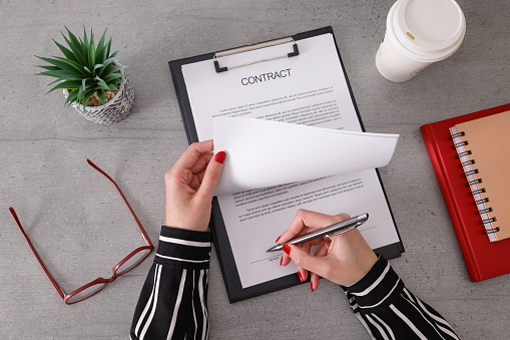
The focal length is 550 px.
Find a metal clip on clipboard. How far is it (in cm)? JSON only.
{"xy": [253, 48], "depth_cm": 74.5}
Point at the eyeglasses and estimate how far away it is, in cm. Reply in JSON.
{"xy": [116, 269], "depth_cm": 69.4}
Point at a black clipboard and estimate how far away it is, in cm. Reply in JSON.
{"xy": [216, 213], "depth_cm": 71.9}
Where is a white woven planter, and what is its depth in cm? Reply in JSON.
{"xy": [111, 106], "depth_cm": 68.4}
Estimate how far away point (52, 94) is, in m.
0.737
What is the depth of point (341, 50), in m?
0.773
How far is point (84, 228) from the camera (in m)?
0.721
